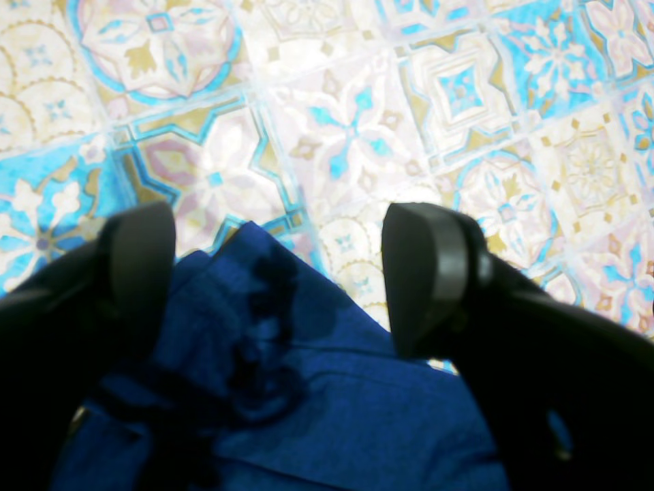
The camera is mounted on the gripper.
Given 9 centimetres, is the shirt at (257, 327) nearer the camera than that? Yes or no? no
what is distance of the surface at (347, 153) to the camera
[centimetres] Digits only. 23.1
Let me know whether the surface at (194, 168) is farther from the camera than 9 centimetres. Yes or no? yes
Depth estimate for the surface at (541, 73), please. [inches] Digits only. 11.5
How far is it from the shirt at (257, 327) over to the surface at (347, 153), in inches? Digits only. 4.6
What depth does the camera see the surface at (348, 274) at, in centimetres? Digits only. 22.3
